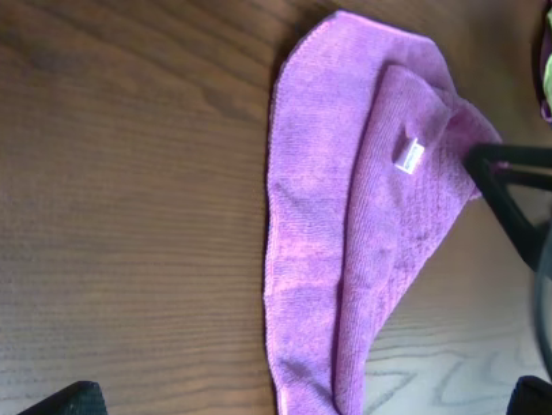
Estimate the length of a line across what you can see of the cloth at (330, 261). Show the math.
True span ~ 27.1 cm
Edge pixels: (277, 405), (415, 35)
Apparent span = sqrt((415 - 277)**2 + (405 - 35)**2) = 395 px
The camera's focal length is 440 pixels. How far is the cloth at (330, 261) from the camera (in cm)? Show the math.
Distance from the camera = focal length * true span / apparent span = 440 * 27.1 / 395 = 30.2 cm
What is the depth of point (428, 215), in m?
0.348
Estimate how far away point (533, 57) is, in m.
0.459
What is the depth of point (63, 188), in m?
0.193
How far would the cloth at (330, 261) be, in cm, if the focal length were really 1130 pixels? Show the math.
Distance from the camera = focal length * true span / apparent span = 1130 * 27.1 / 395 = 77.5 cm
